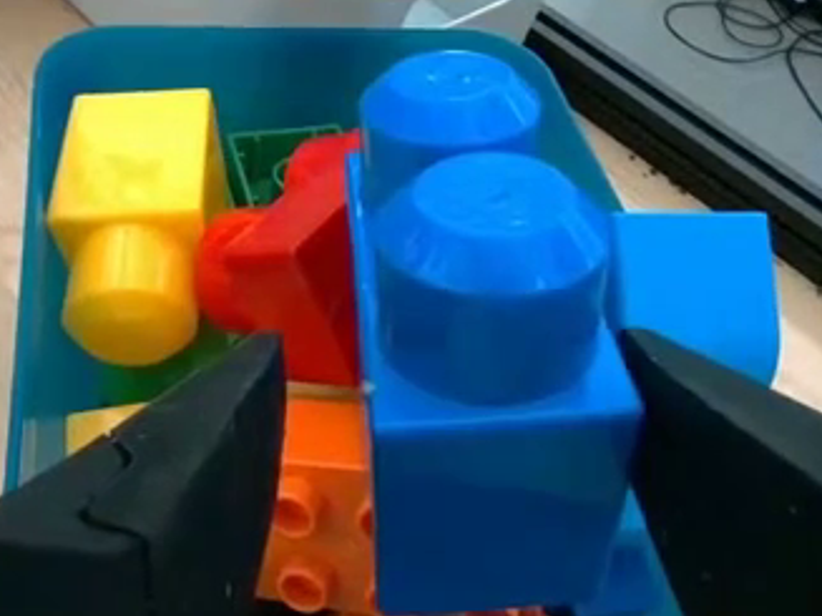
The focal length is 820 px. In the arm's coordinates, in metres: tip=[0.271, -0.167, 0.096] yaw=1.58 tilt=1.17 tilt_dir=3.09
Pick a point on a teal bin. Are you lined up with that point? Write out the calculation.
Teal bin: pixel (31, 426)
Where the gripper would land if it went straight down: (446, 362)
Gap right in the image: about -0.064 m
Gap up in the image: about 0.010 m, ignoring height (the point only appears below the landing spot because of the viewpoint)
Image right, in the arm's axes = (cos(yaw), sin(yaw)) = (cos(1.58), sin(1.58)) = (-0.009, 1.000)
Image up, in the arm's axes = (-sin(yaw), cos(yaw)) = (-1.000, -0.009)
Move = gap right * image right + gap up * image up = -0.064 * (-0.009, 1.000) + 0.010 * (-1.000, -0.009) = (-0.009, -0.064) m
New position = tip + move = (0.271, -0.167) + (-0.009, -0.064) = (0.262, -0.231) m
Distance to move = sqrt((-0.009)^2 + (-0.064)^2) = 0.065 m
Lined up (within 0.02 m)? 0.065 >= 0.02, so no
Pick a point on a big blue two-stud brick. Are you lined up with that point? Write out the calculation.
Big blue two-stud brick: pixel (478, 358)
Where the gripper would land if it went straight down: (446, 362)
Gap right in the image: about -0.001 m
Gap up in the image: about -0.013 m
Image right, in the arm's axes = (cos(yaw), sin(yaw)) = (cos(1.58), sin(1.58)) = (-0.009, 1.000)
Image up, in the arm's axes = (-sin(yaw), cos(yaw)) = (-1.000, -0.009)
Move = gap right * image right + gap up * image up = -0.001 * (-0.009, 1.000) + (-0.013) * (-1.000, -0.009) = (0.013, -0.001) m
New position = tip + move = (0.271, -0.167) + (0.013, -0.001) = (0.284, -0.168) m
Distance to move = sqrt(0.013^2 + (-0.001)^2) = 0.013 m
Lined up (within 0.02 m)? 0.013 < 0.02, so yes
